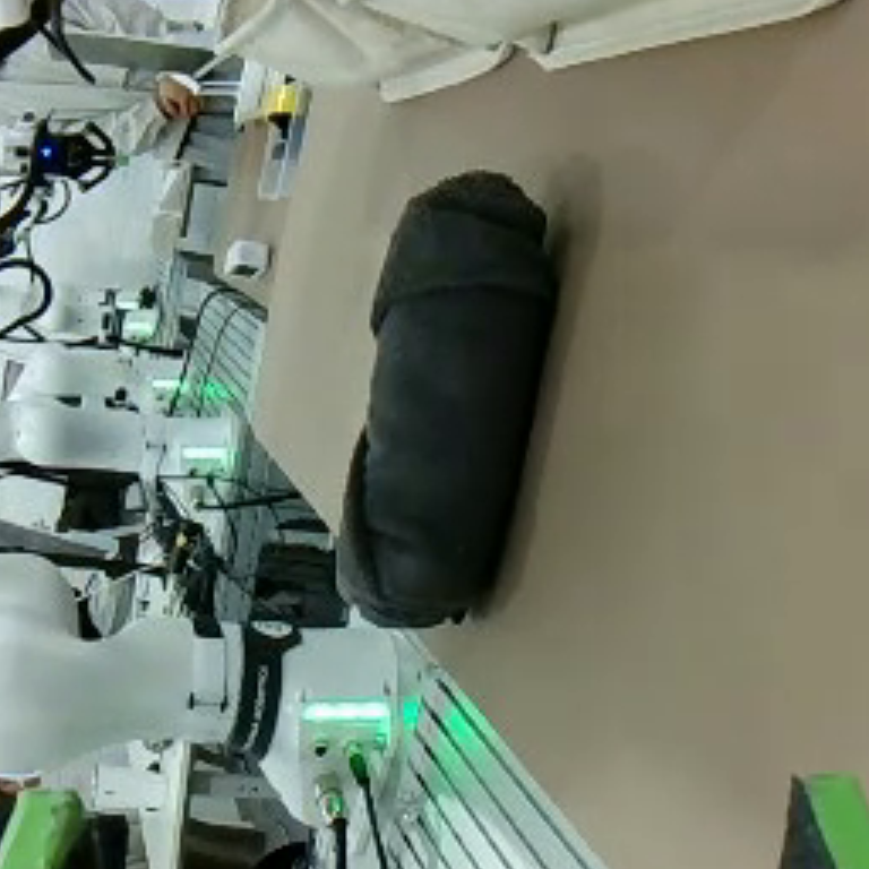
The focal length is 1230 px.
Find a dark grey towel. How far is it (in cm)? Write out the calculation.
Pixel: (453, 402)
Edge pixels: (416, 625), (485, 172)
Span in the image = √((485 - 416)² + (625 - 172)²) = 458 px
Real span ≈ 21.3 cm
Distance = focal length × real span / span in the image = 1230 × 21.3 / 458 = 57.2 cm
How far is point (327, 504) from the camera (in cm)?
90.4
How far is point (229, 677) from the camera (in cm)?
110.4
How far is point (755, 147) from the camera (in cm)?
42.3
